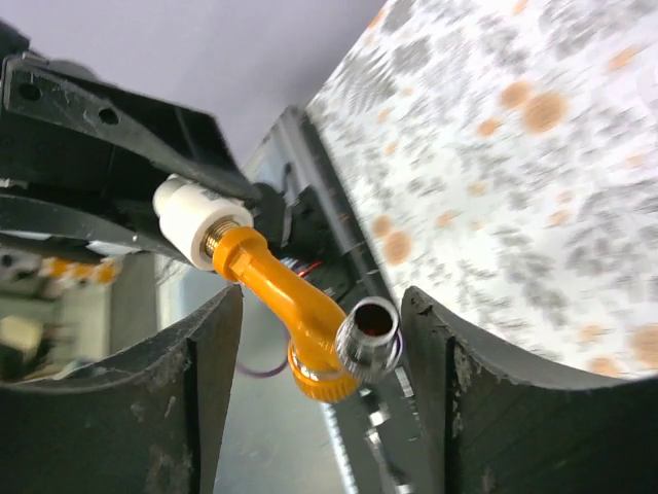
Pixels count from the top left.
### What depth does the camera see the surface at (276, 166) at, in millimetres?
Depth: 727 millimetres.

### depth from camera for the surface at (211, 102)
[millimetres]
It's 705 millimetres away.

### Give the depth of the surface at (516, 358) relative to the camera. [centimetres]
Around 8 centimetres.

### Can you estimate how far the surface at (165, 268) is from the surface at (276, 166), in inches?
~19 inches

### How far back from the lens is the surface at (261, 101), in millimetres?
The camera is 733 millimetres from the surface at (261, 101).

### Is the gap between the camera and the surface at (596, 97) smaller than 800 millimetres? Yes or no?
yes

